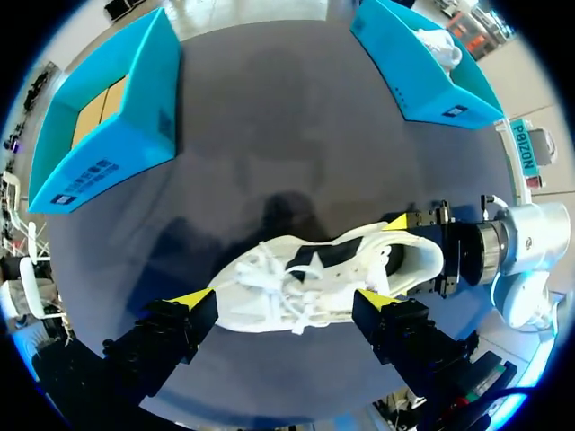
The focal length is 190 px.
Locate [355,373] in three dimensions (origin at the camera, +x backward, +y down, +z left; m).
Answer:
(-0.268, 0.308, -0.139)

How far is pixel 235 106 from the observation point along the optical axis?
252 millimetres

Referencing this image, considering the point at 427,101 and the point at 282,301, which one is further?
the point at 427,101

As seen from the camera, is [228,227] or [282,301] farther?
[228,227]

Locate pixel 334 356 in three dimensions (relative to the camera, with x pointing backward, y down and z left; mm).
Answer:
(-265, 240, -86)

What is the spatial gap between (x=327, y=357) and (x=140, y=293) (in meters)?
0.344

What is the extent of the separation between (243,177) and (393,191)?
233mm

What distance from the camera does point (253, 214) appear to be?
0.255 m

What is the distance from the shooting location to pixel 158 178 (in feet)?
0.796

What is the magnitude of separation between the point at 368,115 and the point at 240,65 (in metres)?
0.246

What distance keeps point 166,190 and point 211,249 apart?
11.4cm

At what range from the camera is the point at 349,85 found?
0.268m

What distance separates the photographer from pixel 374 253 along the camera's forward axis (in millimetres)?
173

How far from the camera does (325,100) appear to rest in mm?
264

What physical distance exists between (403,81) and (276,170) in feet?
0.976

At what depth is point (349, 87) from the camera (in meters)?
0.267

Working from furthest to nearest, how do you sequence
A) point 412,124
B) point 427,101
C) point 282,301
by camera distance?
point 412,124 → point 427,101 → point 282,301

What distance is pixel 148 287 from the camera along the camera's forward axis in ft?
0.789

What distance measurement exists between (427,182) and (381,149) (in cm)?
11.7

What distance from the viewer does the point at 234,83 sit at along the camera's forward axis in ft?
0.826

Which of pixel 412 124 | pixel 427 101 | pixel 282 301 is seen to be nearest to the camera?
pixel 282 301

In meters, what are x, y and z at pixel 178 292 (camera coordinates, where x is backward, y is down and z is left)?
(-0.245, 0.112, 0.166)
